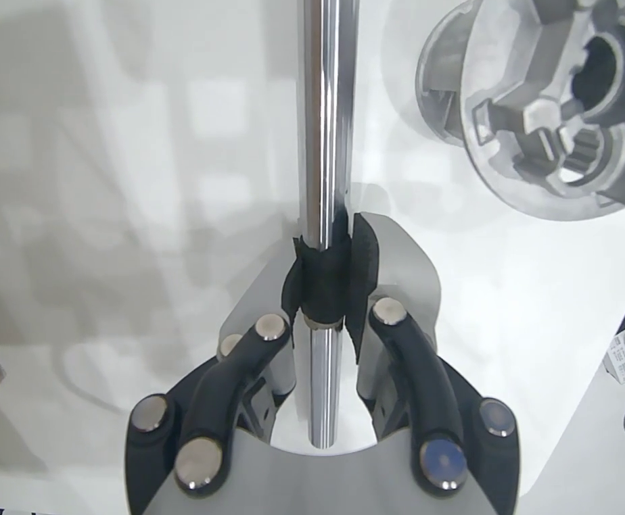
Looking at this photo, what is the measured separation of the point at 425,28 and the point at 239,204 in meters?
0.089

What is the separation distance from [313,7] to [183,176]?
3.01 inches

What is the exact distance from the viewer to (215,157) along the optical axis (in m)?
0.119

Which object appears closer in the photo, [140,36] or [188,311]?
[140,36]

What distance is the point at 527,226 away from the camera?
0.129 m

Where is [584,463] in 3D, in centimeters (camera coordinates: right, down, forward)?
(104.3, 80.1, 120.8)

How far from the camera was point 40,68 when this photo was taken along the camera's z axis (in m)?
0.105

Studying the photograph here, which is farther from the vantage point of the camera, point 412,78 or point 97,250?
point 97,250

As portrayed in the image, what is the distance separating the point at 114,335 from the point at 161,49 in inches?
4.90

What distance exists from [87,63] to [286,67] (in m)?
0.066

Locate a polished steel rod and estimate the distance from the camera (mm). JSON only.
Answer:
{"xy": [325, 37], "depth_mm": 74}

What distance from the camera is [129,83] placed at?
10.8cm

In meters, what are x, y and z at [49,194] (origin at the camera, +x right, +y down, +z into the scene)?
(-0.100, -0.023, 0.128)

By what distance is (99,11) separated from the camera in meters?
0.097

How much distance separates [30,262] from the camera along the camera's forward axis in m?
0.143

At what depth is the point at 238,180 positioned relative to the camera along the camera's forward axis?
0.404 feet

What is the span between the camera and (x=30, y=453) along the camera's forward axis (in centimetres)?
20.7
